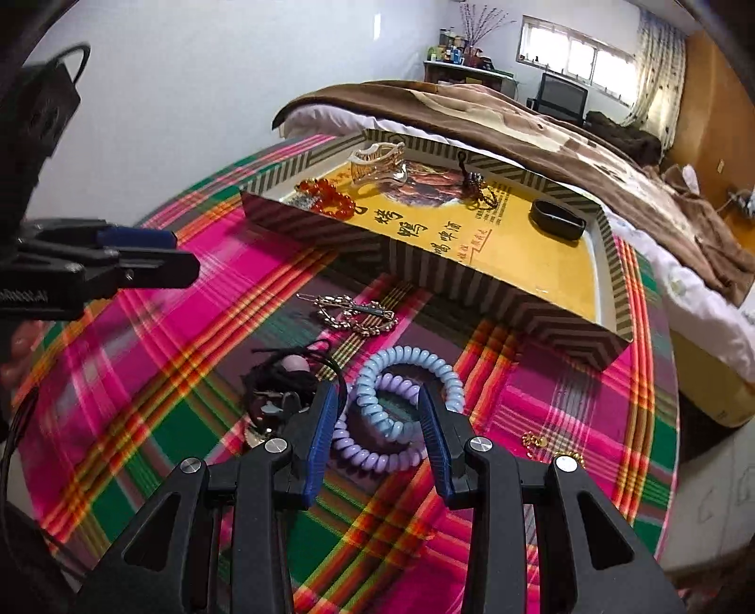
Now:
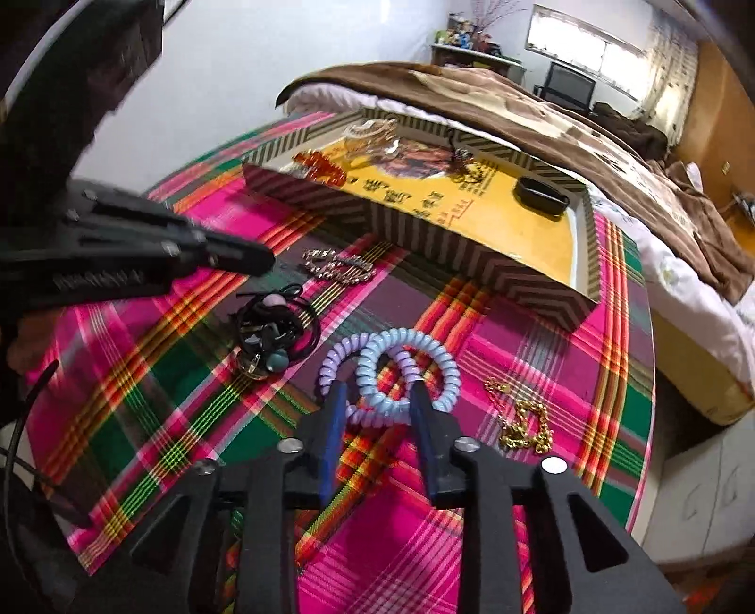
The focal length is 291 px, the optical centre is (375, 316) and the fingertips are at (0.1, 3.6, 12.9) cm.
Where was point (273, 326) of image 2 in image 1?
[295, 396]
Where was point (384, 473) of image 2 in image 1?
[423, 545]
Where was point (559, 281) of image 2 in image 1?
[589, 320]
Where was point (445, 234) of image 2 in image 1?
[467, 271]
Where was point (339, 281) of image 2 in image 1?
[357, 333]
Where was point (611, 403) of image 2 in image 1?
[641, 439]
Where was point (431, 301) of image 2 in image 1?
[460, 351]
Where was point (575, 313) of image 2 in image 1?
[608, 353]
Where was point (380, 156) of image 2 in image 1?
[389, 182]
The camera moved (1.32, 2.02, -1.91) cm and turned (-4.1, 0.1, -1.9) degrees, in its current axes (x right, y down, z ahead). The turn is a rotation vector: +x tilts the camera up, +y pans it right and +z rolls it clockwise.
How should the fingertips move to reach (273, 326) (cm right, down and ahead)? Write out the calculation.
Match in image 1: (295, 396)
Lens distortion: small
With the camera's turn undone = (295, 396) rotated by (4.1, -0.1, 1.9) degrees = (294, 371)
Disparity in y = 371 - 326 = 45 px
Pixels from centre = 371 - 316 = 55 px
Depth = (focal length * move down - pixels from centre * move ahead) / disparity = (291 * 2.02 - 55 * (-1.91)) / 45 = (587.82 - (-105.05)) / 45 = 692.87 / 45 = 15.4 cm
Right of the camera: about -5.6 cm
Down from the camera: about 0.5 cm
From the fingertips = (right, down, depth) - fingertips = (-5.6, 0.5, 15.4) - (0.1, 3.6, 12.9) = (-5.7, -3.1, 2.5) cm
Is that point where the fingertips would close? no
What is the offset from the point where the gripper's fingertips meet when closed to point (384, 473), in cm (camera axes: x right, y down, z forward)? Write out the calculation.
Match in image 1: (423, 545)
Lens distortion: too large to triangulate
Estimated depth: about 12.3 cm
Right of the camera: about 0.4 cm
Down from the camera: about 7.3 cm
From the fingertips = (right, down, depth) - fingertips = (0.4, 7.3, 12.3) - (0.1, 3.6, 12.9) = (0.3, 3.7, -0.6) cm
Is that point where the fingertips would close? no
